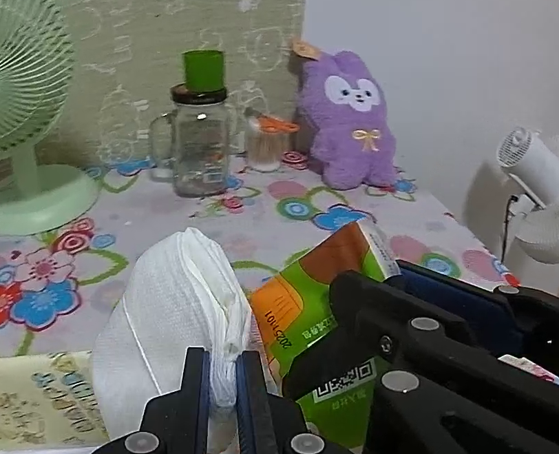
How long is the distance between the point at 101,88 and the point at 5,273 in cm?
31.9

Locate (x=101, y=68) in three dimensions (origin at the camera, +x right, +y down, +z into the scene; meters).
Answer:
(-0.254, -0.238, 0.555)

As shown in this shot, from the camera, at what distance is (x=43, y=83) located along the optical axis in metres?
0.357

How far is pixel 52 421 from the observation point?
0.207 m

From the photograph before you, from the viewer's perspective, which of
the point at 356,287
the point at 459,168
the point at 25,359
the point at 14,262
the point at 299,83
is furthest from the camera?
the point at 459,168

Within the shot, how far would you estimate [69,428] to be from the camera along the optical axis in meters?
0.214

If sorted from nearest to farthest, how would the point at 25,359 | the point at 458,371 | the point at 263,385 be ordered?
the point at 458,371 → the point at 263,385 → the point at 25,359

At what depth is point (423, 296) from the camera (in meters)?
0.130

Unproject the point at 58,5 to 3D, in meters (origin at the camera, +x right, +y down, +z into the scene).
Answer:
(-0.204, -0.220, 0.328)

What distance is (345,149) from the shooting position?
0.590m

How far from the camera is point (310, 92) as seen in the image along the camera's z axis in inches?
23.98

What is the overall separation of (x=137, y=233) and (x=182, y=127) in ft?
0.468

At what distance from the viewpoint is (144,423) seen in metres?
0.083

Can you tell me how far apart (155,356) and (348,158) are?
50.0 cm

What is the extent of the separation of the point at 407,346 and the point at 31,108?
413mm

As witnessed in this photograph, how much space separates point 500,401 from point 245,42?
0.630m

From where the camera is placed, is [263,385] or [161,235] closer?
[263,385]

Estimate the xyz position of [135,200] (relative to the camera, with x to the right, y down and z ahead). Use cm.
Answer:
(-18.9, -3.6, 53.8)

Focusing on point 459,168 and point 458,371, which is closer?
point 458,371

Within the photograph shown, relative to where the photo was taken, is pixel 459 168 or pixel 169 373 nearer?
pixel 169 373

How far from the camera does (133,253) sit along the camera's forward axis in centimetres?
43.9

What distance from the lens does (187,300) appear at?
12.9 cm

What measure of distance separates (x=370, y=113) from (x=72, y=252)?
0.447 meters
